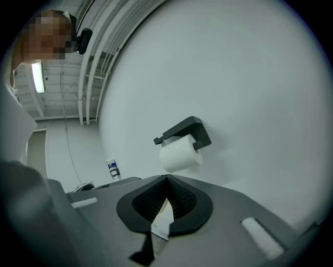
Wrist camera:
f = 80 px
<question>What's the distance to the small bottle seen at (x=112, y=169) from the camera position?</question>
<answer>~0.880 m</answer>
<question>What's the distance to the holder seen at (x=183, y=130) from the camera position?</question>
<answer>~0.227 m</answer>
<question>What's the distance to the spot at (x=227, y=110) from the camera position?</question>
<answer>~0.203 m</answer>
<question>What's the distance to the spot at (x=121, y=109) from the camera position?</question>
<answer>~0.662 m</answer>
